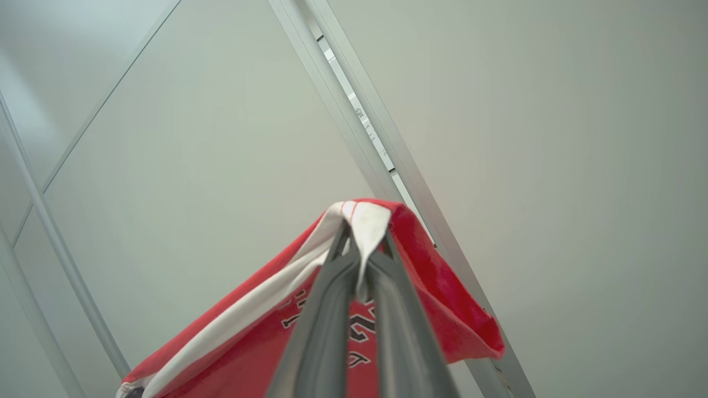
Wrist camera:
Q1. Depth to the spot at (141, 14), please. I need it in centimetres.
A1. About 53.3 cm.

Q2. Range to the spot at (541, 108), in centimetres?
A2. Maybe 34.0 cm.

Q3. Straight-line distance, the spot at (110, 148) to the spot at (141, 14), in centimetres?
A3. Somewhere around 31.0 cm.

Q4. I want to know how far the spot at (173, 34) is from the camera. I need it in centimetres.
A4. Roughly 51.4 cm from the viewpoint.

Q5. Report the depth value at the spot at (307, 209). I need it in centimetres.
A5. Its depth is about 47.0 cm.

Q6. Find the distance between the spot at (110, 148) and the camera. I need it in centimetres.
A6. 62.5 cm.

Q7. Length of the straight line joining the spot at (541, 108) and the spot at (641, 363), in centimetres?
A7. That's roughly 37.1 cm.

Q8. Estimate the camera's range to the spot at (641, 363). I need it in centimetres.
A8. Roughly 34.5 cm.

